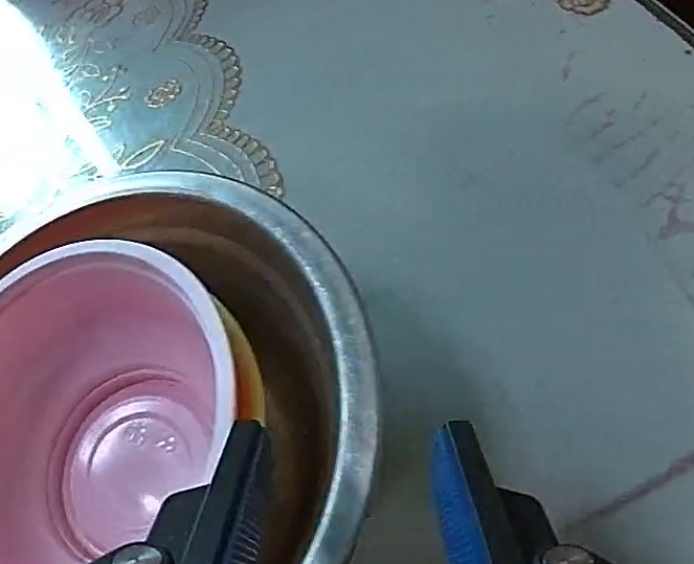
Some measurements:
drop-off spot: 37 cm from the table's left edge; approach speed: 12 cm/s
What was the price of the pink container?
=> Can't tell from the photo
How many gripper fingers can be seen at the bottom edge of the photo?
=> Two gripper fingers
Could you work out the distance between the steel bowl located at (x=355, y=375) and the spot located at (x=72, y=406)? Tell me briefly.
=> 10.6 cm
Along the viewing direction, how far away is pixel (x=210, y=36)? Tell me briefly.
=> Somewhere near 33.7 cm.
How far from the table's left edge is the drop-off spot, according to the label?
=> The label puts the drop-off spot 37 cm from the table's left edge.
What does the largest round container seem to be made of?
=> It seems to be made of shiny metal, such as steel.
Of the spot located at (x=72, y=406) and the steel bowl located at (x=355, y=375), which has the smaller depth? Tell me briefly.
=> The steel bowl is nearer.
